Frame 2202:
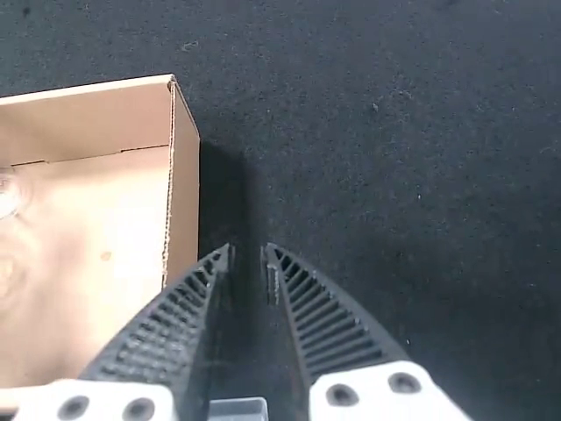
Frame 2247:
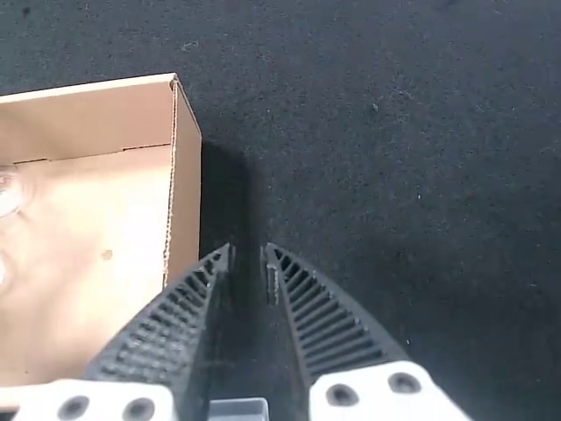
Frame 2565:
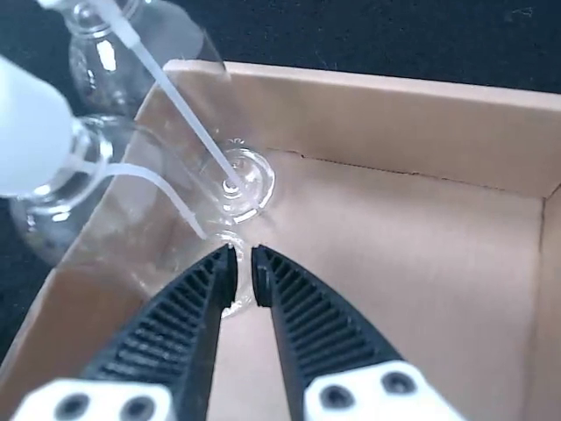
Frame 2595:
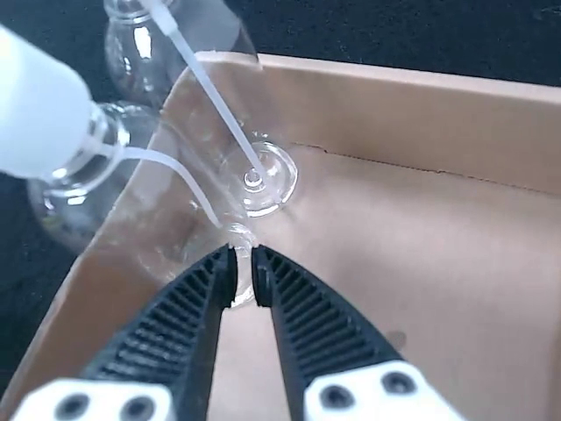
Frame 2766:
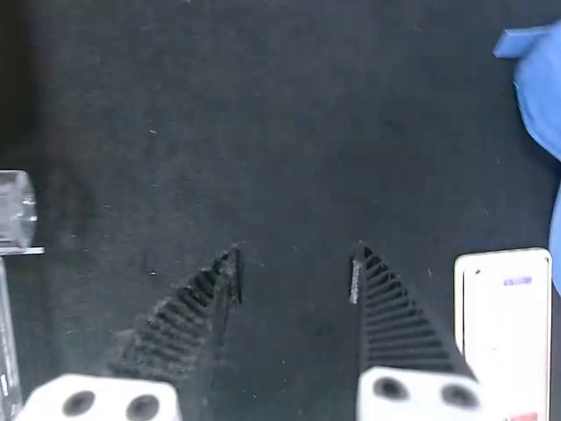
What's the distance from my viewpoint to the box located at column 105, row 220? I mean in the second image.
22.1 centimetres

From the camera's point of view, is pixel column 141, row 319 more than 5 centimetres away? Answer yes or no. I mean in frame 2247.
yes

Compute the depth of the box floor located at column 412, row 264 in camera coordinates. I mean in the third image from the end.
14.7 centimetres

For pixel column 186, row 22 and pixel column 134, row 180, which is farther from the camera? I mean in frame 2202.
pixel column 186, row 22

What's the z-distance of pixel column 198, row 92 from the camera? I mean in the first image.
26.3 centimetres

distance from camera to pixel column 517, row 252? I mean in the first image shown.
19.6 centimetres

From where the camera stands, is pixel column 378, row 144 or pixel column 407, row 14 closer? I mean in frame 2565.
pixel column 378, row 144

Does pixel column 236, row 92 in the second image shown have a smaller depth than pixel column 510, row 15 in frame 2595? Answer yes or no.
no

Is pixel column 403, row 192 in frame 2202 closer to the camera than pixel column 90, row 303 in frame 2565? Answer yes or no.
no

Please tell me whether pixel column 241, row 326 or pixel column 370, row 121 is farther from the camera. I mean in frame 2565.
pixel column 241, row 326

